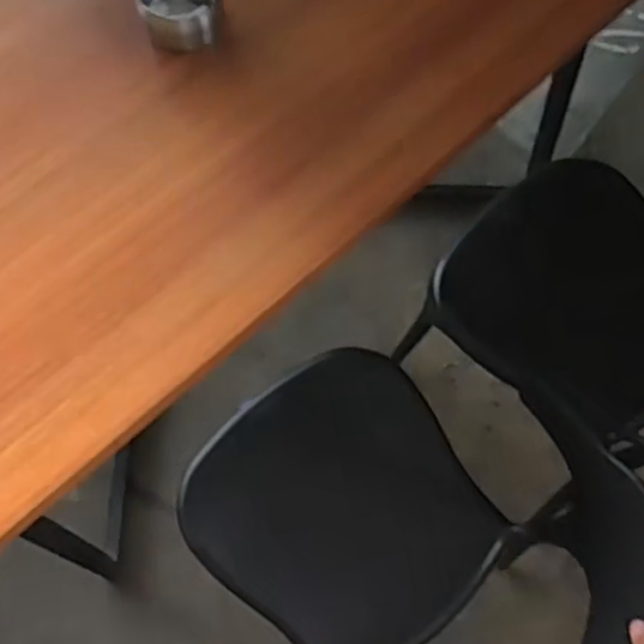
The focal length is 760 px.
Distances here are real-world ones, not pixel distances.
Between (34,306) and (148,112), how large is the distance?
0.221 metres

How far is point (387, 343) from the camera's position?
1502 mm

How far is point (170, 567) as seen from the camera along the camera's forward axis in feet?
4.399

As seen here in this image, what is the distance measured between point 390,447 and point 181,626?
66.7 centimetres

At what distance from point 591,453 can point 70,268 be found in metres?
0.528

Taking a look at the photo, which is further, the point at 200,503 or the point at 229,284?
the point at 200,503

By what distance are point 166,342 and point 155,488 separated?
75.0cm

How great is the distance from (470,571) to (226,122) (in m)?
0.582

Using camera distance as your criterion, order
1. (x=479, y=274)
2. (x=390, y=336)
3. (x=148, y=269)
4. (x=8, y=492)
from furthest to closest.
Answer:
1. (x=390, y=336)
2. (x=479, y=274)
3. (x=148, y=269)
4. (x=8, y=492)

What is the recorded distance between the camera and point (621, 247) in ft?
3.747

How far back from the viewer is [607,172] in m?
1.116

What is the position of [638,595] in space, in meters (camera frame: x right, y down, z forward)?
(0.287, 0.249, 0.701)

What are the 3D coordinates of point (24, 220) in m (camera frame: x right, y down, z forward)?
(-0.282, -0.097, 0.705)

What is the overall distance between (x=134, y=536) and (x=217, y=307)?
793 mm

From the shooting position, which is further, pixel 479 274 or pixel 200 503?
pixel 479 274

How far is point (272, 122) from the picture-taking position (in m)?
0.729

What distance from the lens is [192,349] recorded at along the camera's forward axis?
26.72 inches

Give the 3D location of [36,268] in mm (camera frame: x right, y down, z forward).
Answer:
(-266, -50, 692)

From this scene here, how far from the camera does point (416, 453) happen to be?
0.915 metres

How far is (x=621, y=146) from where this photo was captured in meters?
1.307

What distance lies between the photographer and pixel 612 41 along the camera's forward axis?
120.0 cm

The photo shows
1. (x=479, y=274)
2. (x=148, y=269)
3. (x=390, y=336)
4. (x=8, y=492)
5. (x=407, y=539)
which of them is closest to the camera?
(x=8, y=492)

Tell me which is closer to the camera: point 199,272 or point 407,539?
point 199,272
